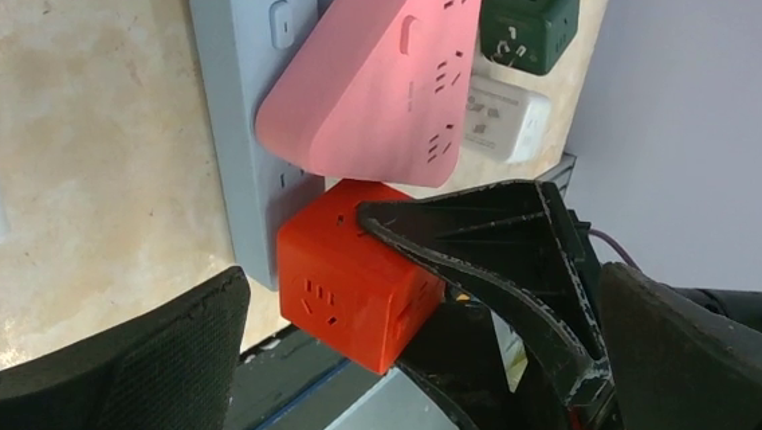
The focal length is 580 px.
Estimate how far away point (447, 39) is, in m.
0.26
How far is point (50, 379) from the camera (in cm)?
7.5
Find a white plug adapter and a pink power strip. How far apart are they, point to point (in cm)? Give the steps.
White plug adapter: pixel (510, 109), depth ~ 42.8 cm
Pink power strip: pixel (360, 118), depth ~ 23.7 cm
Offset across the image ~ 9.5 cm
Depth offset = 42.8 - 23.7 = 19.1 cm
Distance = sqrt(offset across the image**2 + depth offset**2) = sqrt(9.5**2 + 19.1**2) = 21.3 cm
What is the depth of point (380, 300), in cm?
23.3
